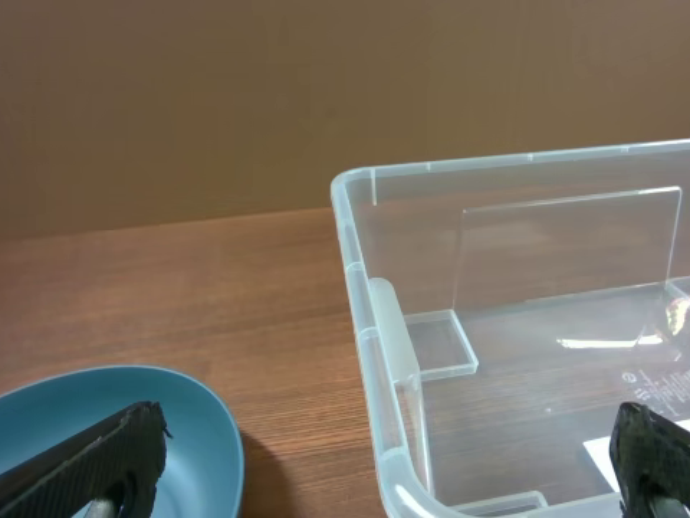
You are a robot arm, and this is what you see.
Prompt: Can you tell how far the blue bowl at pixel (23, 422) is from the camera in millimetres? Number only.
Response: 281

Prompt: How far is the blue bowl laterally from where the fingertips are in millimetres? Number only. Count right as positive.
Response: -224

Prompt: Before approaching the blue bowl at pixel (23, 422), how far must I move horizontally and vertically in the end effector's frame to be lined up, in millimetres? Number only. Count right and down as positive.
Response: (-224, 141)

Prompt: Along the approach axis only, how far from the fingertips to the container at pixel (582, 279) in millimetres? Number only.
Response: 292

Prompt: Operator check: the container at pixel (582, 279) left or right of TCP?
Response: right

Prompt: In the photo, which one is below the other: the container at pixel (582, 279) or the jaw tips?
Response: the jaw tips

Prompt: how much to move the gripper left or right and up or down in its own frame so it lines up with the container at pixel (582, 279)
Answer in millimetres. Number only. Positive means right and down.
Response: (169, 125)

